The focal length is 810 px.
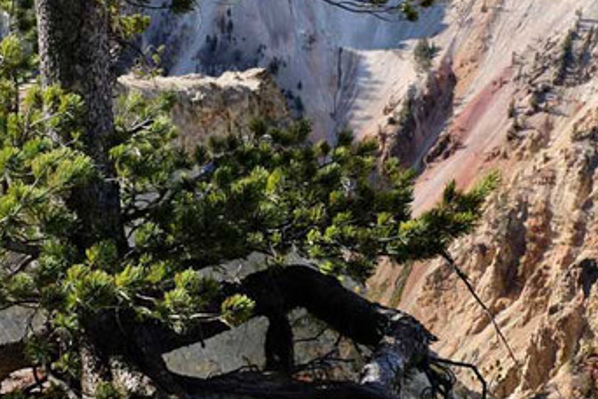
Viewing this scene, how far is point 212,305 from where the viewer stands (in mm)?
5105

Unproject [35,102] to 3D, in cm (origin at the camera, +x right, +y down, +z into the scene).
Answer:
(-136, -51, 420)

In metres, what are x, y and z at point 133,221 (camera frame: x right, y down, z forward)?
(-1.00, 0.12, 4.97)

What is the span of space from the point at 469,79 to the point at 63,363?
77.2 m

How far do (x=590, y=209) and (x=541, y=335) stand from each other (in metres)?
13.3

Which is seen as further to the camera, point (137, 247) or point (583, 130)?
point (583, 130)

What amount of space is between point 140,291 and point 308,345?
8.91 m

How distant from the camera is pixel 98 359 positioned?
420cm

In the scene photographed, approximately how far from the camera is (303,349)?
41.0 feet

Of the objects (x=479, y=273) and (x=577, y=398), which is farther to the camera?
(x=479, y=273)

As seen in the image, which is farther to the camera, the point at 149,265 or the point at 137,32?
the point at 137,32

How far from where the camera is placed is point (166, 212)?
4364 mm

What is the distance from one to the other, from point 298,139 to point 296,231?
41.8 inches

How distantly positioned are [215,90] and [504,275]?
4280cm

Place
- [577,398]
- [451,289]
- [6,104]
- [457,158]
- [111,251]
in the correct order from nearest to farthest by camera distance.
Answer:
1. [111,251]
2. [6,104]
3. [577,398]
4. [451,289]
5. [457,158]

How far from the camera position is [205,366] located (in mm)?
12937

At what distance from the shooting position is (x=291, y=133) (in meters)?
5.52

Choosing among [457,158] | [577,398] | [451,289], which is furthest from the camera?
[457,158]

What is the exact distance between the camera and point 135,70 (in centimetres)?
845

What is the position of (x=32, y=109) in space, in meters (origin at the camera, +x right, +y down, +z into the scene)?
(-1.38, -0.47, 4.20)

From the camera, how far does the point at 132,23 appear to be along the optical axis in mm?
5459

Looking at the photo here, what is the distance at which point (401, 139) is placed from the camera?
77791 millimetres

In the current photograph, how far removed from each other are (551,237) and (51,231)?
189 feet
